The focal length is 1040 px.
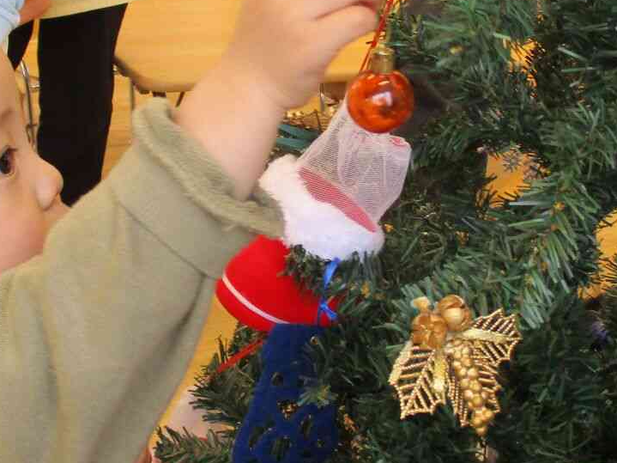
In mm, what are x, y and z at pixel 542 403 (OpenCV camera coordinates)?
(154, 112, 703)

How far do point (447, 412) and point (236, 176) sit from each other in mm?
256

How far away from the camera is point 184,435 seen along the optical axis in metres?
0.85

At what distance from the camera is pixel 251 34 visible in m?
0.55

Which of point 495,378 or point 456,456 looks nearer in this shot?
point 495,378

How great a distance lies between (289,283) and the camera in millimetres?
721

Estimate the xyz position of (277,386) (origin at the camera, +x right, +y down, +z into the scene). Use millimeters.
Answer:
(-22, 106, 729)

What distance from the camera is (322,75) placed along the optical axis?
0.57 meters

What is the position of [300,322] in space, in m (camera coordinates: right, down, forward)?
(-0.01, 0.06, 0.73)

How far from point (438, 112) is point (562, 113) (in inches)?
9.4

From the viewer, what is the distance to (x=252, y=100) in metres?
0.55

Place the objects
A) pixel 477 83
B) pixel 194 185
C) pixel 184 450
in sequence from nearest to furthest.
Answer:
pixel 194 185
pixel 477 83
pixel 184 450

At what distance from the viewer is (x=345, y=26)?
21.3 inches

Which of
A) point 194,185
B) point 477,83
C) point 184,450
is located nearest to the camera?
point 194,185

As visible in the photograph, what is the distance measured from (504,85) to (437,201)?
0.12 m

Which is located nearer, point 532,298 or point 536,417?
point 532,298

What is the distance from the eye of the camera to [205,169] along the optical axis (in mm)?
535

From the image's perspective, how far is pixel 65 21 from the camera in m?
1.73

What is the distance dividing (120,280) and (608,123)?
28 centimetres

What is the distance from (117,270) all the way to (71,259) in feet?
0.10

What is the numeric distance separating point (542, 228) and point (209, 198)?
0.17 metres

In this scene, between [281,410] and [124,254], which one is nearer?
[124,254]

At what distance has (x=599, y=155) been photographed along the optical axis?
1.86ft
